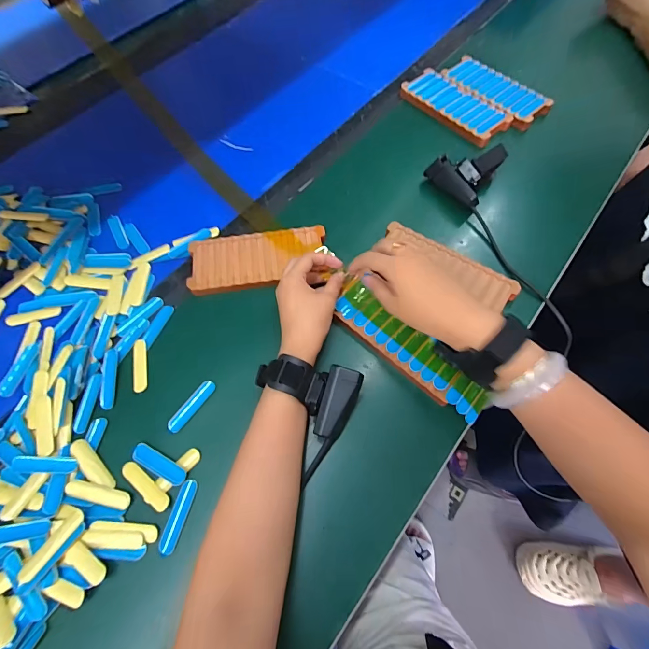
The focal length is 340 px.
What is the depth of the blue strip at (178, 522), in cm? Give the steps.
Edges: (193, 479), (162, 556)
Real span ≈ 7.8 cm
Apparent span = sqrt((193 - 162)^2 + (556 - 479)^2) = 83 px
Depth = focal length * real span / apparent span = 340 * 7.8 / 83 = 32.0 cm
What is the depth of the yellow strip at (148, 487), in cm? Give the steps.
Edges: (124, 464), (166, 509)
Real span ≈ 6.0 cm
Apparent span = sqrt((166 - 124)^2 + (509 - 464)^2) = 62 px
Depth = focal length * real span / apparent span = 340 * 6.0 / 62 = 32.9 cm
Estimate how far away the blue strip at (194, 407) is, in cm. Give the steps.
Edges: (213, 382), (169, 431)
Real span ≈ 7.1 cm
Apparent span = sqrt((213 - 169)^2 + (431 - 382)^2) = 66 px
Depth = focal length * real span / apparent span = 340 * 7.1 / 66 = 36.6 cm
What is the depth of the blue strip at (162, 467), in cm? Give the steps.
Edges: (134, 449), (184, 480)
Real span ≈ 5.9 cm
Apparent span = sqrt((184 - 134)^2 + (480 - 449)^2) = 59 px
Depth = focal length * real span / apparent span = 340 * 5.9 / 59 = 34.0 cm
